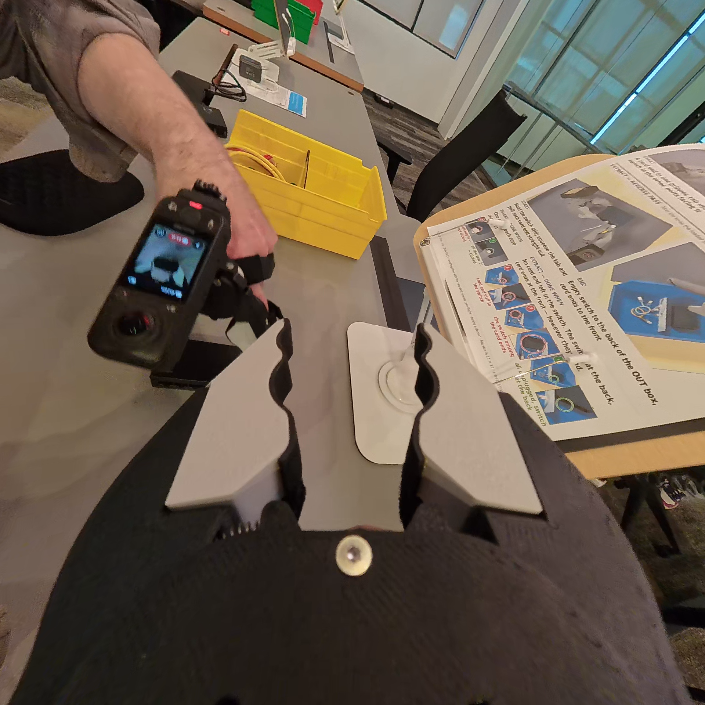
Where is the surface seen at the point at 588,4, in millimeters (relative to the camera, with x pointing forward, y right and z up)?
(3753, 2998, 4410)

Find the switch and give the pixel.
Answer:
(183, 366)

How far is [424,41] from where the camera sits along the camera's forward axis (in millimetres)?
3872

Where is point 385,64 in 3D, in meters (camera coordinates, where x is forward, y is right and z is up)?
(3.999, 0.449, 3.889)

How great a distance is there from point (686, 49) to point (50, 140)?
7319 millimetres

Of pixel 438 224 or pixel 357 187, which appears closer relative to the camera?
pixel 438 224

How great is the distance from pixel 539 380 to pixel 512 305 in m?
0.080

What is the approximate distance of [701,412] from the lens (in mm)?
192

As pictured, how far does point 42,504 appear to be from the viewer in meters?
0.237

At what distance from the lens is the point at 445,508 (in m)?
0.068

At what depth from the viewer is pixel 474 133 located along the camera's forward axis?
1144mm

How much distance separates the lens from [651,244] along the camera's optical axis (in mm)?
259

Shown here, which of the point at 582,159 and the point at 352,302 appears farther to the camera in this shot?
the point at 352,302

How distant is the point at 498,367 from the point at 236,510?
0.243 metres

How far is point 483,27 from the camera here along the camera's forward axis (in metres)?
3.831

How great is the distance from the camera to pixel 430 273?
0.316 m

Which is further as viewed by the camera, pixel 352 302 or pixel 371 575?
pixel 352 302

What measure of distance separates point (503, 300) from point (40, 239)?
21.41 inches
